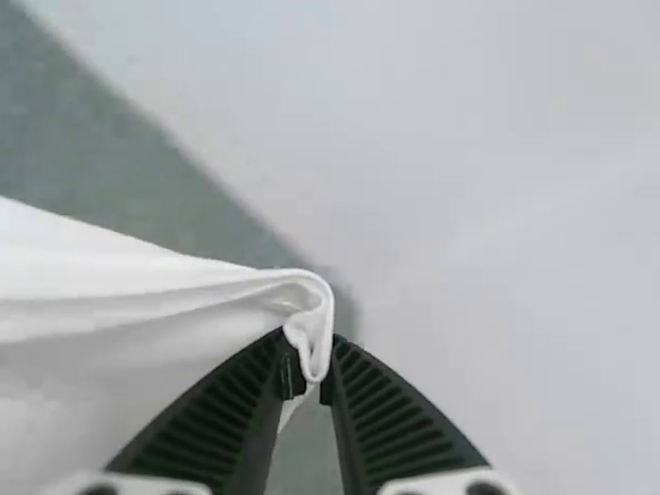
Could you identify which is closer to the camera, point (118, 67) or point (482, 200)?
point (118, 67)

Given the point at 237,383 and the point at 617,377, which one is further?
the point at 617,377

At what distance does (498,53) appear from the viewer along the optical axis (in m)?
0.432

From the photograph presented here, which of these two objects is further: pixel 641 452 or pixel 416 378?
pixel 416 378

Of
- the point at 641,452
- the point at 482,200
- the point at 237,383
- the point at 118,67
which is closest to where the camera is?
the point at 237,383

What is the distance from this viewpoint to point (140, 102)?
0.504 metres

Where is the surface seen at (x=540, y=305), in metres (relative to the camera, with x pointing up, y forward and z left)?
(-0.062, 0.507, -0.225)

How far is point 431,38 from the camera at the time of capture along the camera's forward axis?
44.7 centimetres

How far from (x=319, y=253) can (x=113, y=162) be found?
30.5 cm

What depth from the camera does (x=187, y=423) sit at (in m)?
0.088

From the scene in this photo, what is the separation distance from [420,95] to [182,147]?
0.263m

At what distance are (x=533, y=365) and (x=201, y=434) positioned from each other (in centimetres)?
48.0

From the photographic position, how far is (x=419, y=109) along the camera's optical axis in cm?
50.1

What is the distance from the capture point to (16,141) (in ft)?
1.209

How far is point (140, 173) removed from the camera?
0.462 metres

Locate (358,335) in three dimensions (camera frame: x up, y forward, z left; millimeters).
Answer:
(-119, 642, -39)

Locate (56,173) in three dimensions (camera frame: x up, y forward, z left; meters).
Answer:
(0.059, 0.387, 0.218)

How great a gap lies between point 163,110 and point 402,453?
517 mm

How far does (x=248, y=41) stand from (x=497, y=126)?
26.6cm

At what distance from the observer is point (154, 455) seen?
0.266 ft

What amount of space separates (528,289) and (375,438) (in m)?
0.478

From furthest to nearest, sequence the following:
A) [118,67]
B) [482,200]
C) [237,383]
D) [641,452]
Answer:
1. [482,200]
2. [118,67]
3. [641,452]
4. [237,383]

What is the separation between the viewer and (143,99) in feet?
1.668
